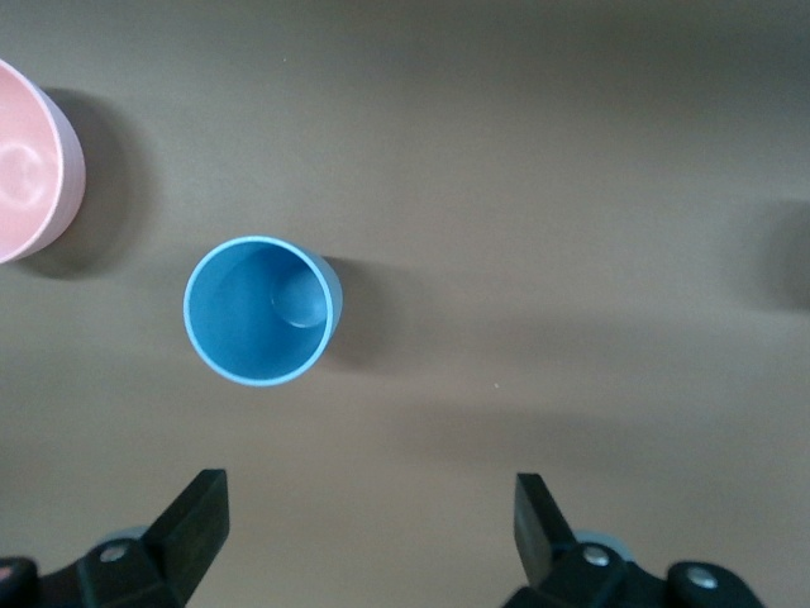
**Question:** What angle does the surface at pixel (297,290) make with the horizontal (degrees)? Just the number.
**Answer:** 3

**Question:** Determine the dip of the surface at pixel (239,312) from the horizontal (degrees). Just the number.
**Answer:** 84

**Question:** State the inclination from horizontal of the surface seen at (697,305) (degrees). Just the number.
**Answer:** 0

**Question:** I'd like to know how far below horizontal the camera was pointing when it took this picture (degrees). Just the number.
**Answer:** 83

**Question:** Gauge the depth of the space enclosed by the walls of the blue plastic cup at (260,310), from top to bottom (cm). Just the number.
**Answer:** 10.3

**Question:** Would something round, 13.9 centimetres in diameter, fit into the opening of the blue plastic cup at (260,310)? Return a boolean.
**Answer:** false

